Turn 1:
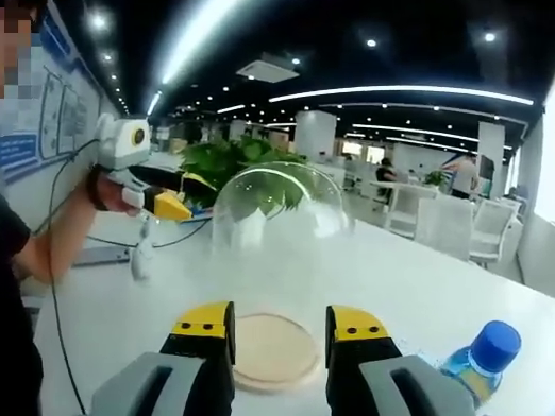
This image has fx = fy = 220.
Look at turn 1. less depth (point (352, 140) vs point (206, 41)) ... point (206, 41)
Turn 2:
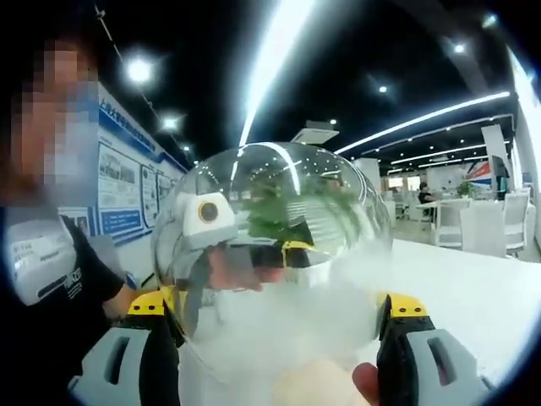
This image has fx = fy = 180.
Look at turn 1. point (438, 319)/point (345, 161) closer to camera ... point (438, 319)
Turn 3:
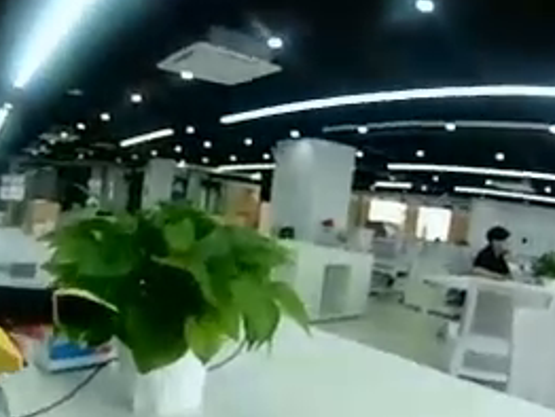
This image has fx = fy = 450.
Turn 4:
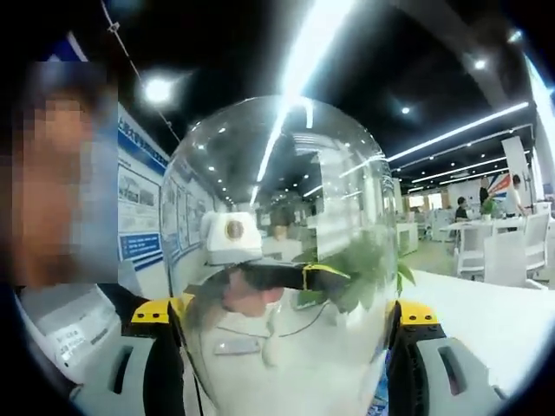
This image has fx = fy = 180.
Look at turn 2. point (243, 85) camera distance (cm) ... 217
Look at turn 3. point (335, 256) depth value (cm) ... 437
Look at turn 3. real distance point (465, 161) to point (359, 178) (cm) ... 132
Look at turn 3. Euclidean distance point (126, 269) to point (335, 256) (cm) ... 396
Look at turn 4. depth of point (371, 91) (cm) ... 194
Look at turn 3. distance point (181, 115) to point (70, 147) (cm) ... 140
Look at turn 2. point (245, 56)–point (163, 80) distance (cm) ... 122
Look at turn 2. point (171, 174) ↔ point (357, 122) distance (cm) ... 456
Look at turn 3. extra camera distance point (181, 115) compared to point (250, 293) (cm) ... 482
